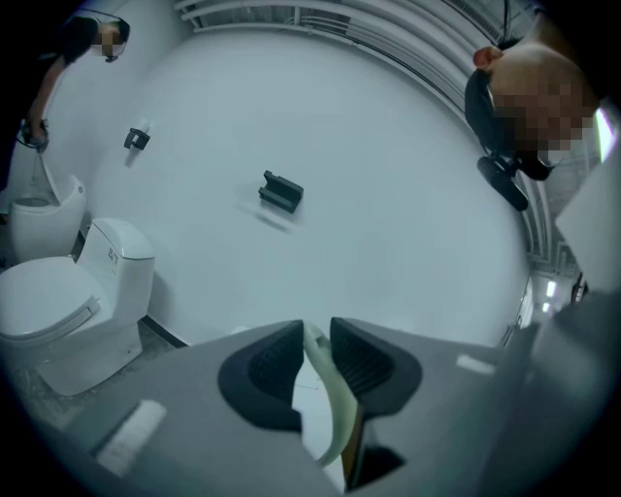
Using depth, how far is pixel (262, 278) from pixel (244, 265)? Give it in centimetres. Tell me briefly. They're about 10.4 centimetres apart.
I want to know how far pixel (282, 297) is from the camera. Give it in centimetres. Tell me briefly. The camera is 66.1 centimetres from pixel (282, 297).
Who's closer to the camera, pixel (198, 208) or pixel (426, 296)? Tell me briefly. The closer one is pixel (198, 208).
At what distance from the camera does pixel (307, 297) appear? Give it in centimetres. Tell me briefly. 67.4 centimetres from the camera.
